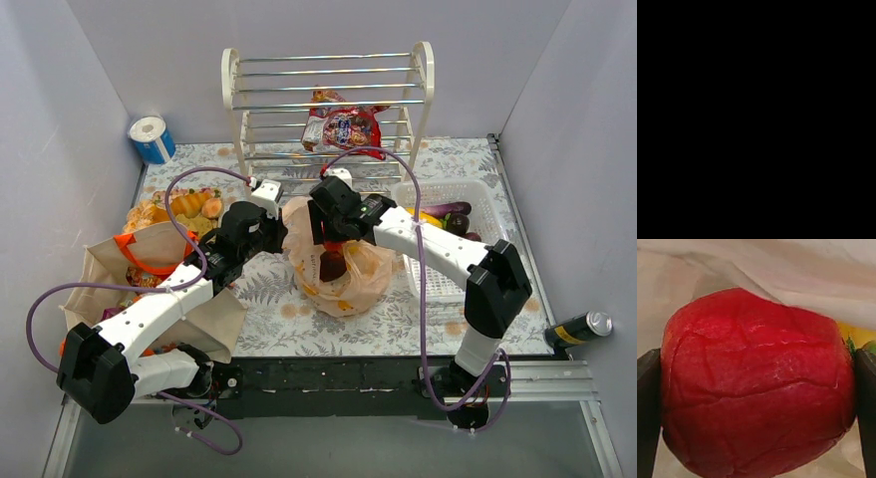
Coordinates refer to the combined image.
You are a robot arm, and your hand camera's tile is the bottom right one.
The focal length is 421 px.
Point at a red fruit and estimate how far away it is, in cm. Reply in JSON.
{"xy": [756, 399], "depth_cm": 12.0}
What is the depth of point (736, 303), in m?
0.136
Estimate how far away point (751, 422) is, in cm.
12.0
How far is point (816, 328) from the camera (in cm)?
13.2
